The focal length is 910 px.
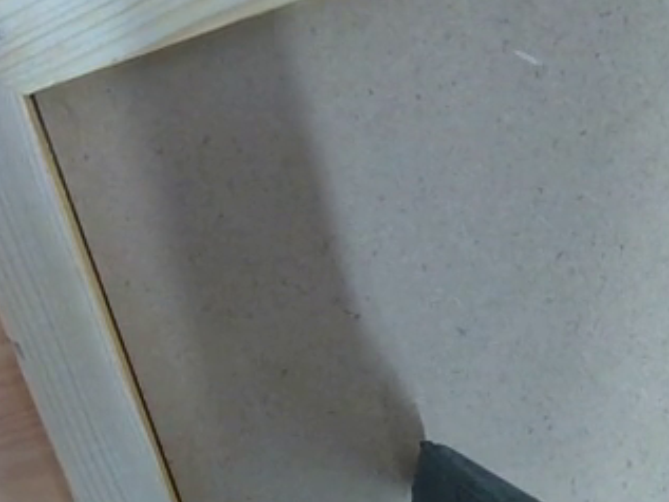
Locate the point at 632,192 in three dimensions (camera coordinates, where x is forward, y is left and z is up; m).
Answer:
(0.152, -0.045, 0.008)

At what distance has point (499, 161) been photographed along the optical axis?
14.7cm

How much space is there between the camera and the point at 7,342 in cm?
14.4

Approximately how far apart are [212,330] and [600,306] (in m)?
0.06

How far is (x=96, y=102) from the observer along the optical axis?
13.1 centimetres

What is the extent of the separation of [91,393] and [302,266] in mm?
39

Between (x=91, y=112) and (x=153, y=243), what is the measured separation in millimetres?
22

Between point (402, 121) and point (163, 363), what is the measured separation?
0.171ft

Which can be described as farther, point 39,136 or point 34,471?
point 34,471

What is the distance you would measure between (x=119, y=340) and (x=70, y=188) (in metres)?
0.03

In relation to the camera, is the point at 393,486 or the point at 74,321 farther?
the point at 393,486

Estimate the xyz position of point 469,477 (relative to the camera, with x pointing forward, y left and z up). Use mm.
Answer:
(127, -18, -31)

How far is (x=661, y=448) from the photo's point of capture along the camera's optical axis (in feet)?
0.54

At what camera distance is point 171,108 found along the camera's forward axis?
0.440 ft

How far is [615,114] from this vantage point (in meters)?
0.15

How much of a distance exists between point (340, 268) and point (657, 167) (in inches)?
1.99

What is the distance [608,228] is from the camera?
0.503 feet

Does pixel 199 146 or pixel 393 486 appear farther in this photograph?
pixel 393 486

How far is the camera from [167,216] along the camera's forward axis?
138mm

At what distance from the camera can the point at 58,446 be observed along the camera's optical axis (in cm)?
13.9

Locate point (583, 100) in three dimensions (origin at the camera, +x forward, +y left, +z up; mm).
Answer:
(147, -36, 22)
